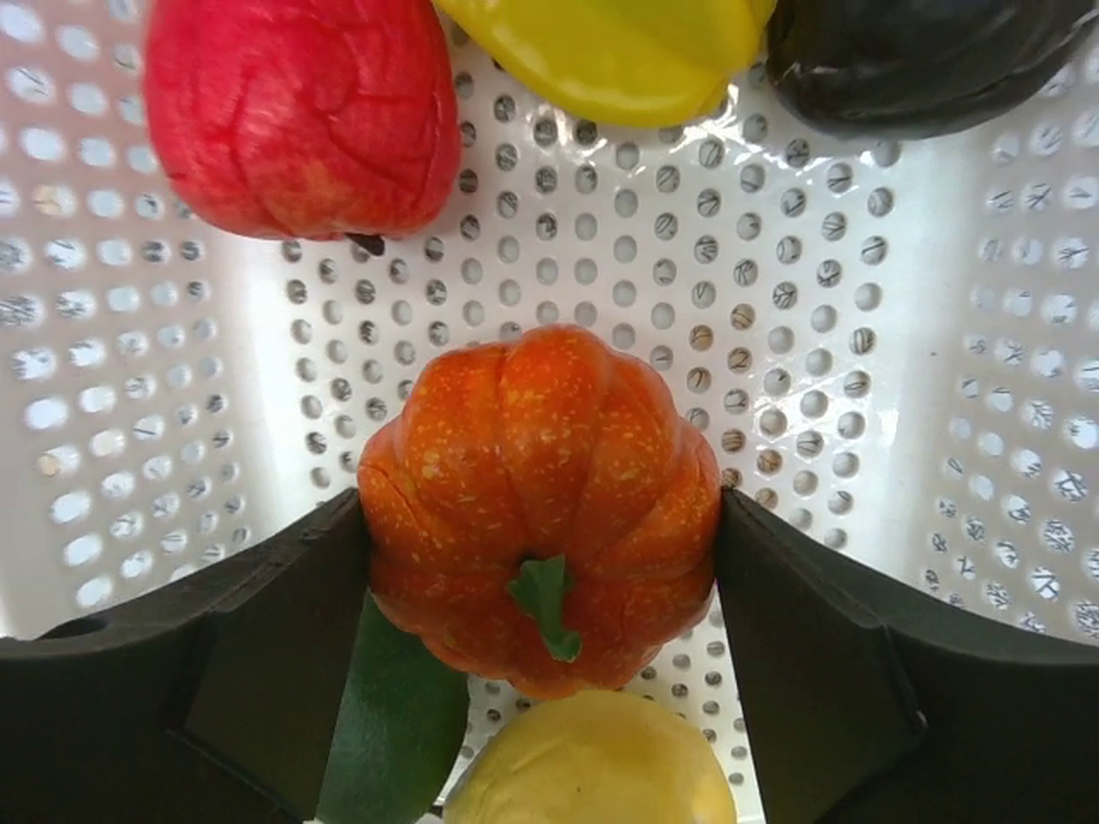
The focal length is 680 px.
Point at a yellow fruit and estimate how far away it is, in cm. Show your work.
Pixel: (596, 756)
Opposite edges: (479, 757), (713, 757)
Span in pixels = 713 - 479 = 234 px
Physical span: about 6.8 cm
Depth = focal length * physical span / span in pixels = 680 * 6.8 / 234 = 19.8 cm
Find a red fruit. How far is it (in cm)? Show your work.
Pixel: (303, 115)
Opposite edges: (148, 119), (455, 119)
Span in pixels = 455 - 148 = 307 px
Physical span: about 5.8 cm
Depth = focal length * physical span / span in pixels = 680 * 5.8 / 307 = 12.8 cm
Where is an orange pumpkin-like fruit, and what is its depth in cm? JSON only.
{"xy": [540, 490], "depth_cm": 11.6}
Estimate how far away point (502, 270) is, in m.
0.187
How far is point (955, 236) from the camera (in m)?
0.165
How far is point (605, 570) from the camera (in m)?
0.127
